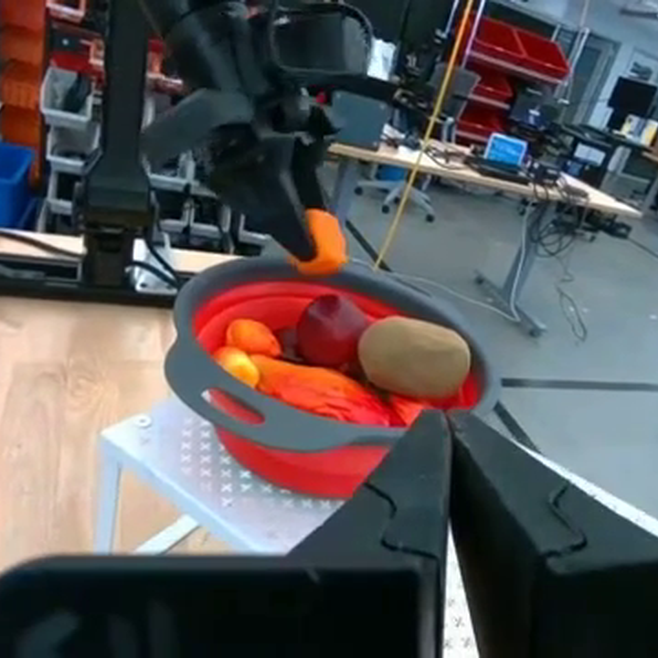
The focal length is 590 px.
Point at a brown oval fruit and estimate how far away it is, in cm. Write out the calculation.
Position in the image: (412, 353)
Edges: (358, 343), (466, 372)
Apparent span = √((466 - 358)² + (372 - 343)²) = 112 px
True span ≈ 6.8 cm
Depth = focal length × true span / apparent span = 590 × 6.8 / 112 = 35.8 cm
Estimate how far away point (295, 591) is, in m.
0.04
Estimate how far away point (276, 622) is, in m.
0.04
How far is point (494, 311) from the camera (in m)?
3.44
